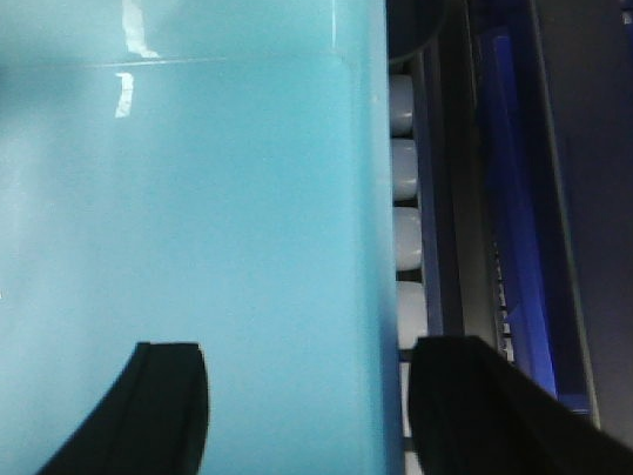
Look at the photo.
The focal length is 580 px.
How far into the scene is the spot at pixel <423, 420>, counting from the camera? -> ~10.0 cm
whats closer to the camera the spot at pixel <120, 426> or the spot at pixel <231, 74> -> The spot at pixel <120, 426>
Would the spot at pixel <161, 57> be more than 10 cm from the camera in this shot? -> Yep
